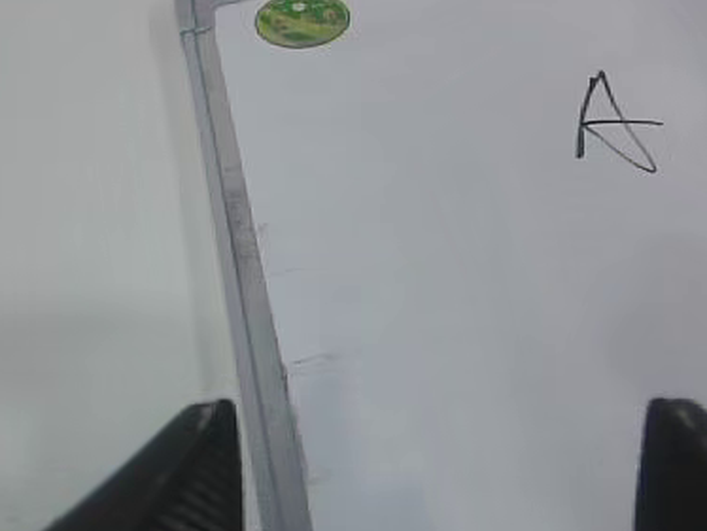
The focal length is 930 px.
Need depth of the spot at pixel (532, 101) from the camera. About 48.8 cm.
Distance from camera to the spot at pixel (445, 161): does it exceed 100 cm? No.
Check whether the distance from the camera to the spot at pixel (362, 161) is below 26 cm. No.
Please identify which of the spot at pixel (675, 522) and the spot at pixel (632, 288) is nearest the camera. The spot at pixel (675, 522).
